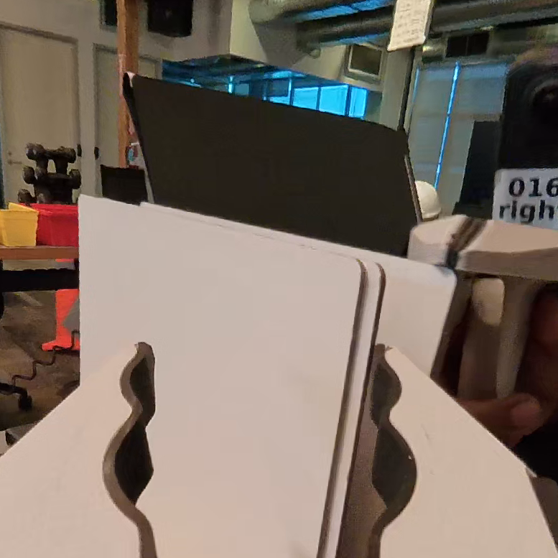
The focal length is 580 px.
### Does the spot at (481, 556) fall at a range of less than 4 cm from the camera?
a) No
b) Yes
a

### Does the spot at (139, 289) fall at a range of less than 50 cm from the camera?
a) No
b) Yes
b

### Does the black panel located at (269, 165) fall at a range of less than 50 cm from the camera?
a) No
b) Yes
a

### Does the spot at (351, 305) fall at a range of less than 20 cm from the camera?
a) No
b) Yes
b

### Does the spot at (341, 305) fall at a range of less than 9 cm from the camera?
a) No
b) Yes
a

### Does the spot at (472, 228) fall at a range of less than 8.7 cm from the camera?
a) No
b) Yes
a

